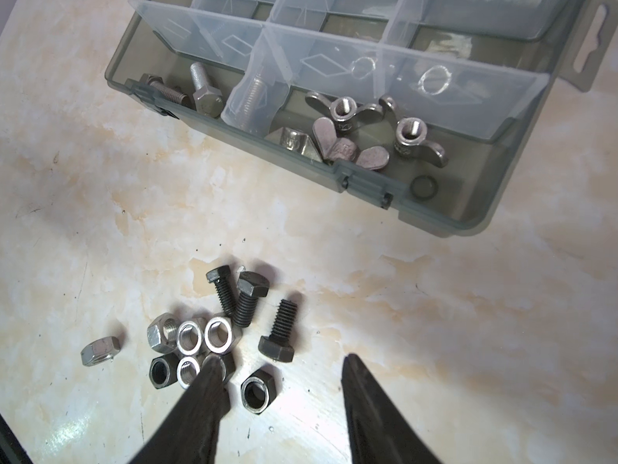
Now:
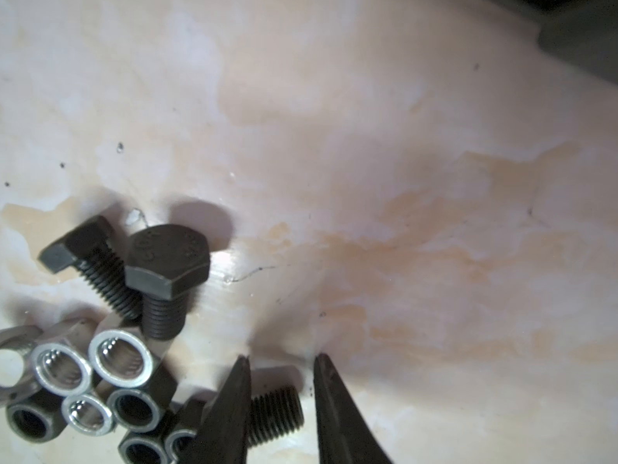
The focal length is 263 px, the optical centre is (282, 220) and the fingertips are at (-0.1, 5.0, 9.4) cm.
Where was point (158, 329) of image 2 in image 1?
[241, 318]
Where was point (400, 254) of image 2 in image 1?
[356, 301]
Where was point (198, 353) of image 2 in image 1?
[251, 348]
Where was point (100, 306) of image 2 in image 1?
[211, 312]
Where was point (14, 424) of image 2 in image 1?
[151, 373]
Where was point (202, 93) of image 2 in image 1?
[279, 223]
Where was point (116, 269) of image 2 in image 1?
[228, 288]
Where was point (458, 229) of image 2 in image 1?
[383, 291]
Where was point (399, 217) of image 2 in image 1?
[355, 282]
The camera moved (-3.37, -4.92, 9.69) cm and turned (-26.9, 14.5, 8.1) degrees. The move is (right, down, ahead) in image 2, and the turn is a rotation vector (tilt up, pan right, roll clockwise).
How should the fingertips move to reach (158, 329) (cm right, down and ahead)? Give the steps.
Match in image 1: (241, 318)
Lens distortion: small
With the camera's turn undone = (241, 318) rotated by (26.9, -14.5, -8.1) degrees = (179, 202)
Shift in y = 202 − 329 = -127 px
Pixels from centre = 202 − 220 = -18 px
Depth = (focal length × move down − pixels from centre × move ahead) ÷ shift = (263 × (-4.92) − (-18) × 9.69) ÷ (-127) = (-1293.96 − (-174.42)) ÷ (-127) = -1119.54 ÷ (-127) = 8.8 cm
Right of the camera ≈ -4.1 cm
Down from the camera ≈ 3.4 cm
Offset = (right, down, depth) − fingertips = (-4.1, 3.4, 8.8) − (-0.1, 5.0, 9.4) = (-4.0, -1.6, -0.6) cm
Would closing now pinch that exact spot? maybe
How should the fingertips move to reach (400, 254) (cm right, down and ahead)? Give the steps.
Match in image 1: (356, 301)
Lens distortion: small
With the camera's turn undone = (356, 301) rotated by (26.9, -14.5, -8.1) degrees = (287, 168)
Shift in x = 287 − 400 = -113 px
Pixels from centre = 287 − 282 = 5 px
Depth = (focal length × move right − pixels from centre × move ahead) ÷ shift = (263 × (-3.37) − 5 × 9.69) ÷ (-113) = (-886.31 − 48.45) ÷ (-113) = -934.76 ÷ (-113) = 8.3 cm
Right of the camera = (x − centre x) × depth ÷ focal length = (400 − 282) × 8.3 ÷ 263 = 3.7 cm
Down from the camera = (y − centre y) × depth ÷ focal length = (254 − 220) × 8.3 ÷ 263 = 1.1 cm
Offset = (right, down, depth) − fingertips = (3.7, 1.1, 8.3) − (-0.1, 5.0, 9.4) = (3.8, -3.9, -1.1) cm
Would closing now pinch that exact spot? no
